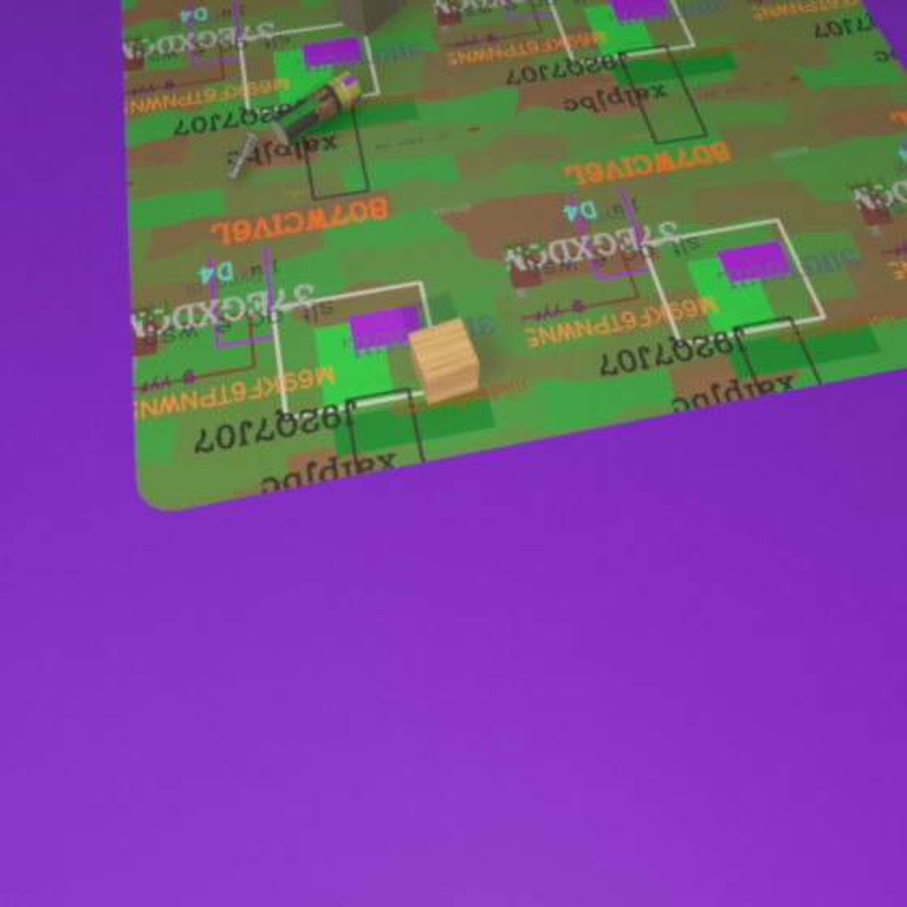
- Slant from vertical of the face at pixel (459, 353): 90 degrees
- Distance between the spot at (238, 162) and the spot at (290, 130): 31 millimetres
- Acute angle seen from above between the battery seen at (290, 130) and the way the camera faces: 46 degrees
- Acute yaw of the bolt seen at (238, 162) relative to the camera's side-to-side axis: 72 degrees
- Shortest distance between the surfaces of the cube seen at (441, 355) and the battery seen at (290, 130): 139 millimetres
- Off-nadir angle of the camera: 19 degrees
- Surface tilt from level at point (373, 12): 90 degrees
